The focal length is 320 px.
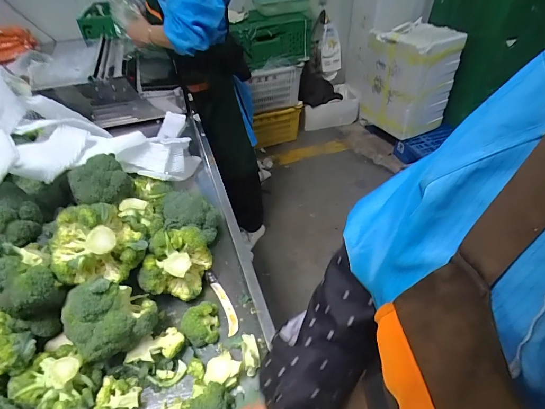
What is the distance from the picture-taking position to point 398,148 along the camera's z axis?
2514mm

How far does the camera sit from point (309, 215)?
201.6 centimetres

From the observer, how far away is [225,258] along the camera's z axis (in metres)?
0.700

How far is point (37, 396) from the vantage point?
437 mm

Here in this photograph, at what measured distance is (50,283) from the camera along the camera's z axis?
46.8 centimetres

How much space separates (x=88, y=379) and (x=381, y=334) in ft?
1.454

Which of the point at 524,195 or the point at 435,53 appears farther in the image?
the point at 435,53

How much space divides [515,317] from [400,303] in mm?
79

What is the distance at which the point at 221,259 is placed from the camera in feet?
2.273

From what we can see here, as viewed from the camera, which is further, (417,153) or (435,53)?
(417,153)

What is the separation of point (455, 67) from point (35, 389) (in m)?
2.570

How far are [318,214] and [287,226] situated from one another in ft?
0.758

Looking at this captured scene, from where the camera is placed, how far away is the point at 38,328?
1.697 feet

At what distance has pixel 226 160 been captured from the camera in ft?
4.861

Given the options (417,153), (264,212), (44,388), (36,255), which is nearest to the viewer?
(44,388)

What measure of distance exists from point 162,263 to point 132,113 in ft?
2.945

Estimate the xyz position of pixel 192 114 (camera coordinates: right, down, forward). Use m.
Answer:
(-0.299, -0.335, 1.213)

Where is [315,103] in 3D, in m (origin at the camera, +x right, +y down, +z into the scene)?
(0.364, -0.847, 2.724)

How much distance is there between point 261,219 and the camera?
188.6cm

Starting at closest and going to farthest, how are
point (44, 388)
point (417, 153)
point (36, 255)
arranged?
point (44, 388) → point (36, 255) → point (417, 153)

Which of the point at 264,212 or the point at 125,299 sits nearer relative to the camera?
the point at 125,299

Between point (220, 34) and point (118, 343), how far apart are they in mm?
1038

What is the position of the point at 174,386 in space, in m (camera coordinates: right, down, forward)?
(-0.154, 0.286, 0.510)
